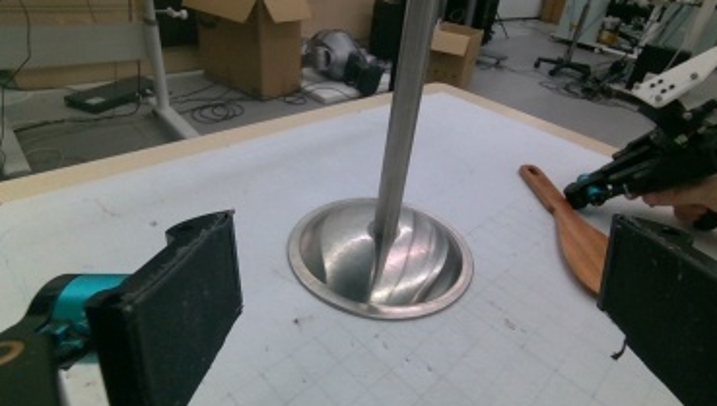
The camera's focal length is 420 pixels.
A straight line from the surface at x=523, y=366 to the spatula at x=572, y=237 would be 6.6 inches long.
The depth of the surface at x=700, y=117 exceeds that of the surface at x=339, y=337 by 3.2 inches.
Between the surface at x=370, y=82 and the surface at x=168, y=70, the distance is 47.0 inches.
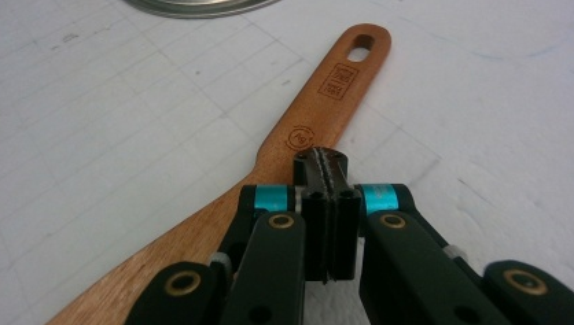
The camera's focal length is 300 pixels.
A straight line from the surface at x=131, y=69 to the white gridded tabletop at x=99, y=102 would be 0.9 inches long.
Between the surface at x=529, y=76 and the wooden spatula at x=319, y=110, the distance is 3.9 inches.
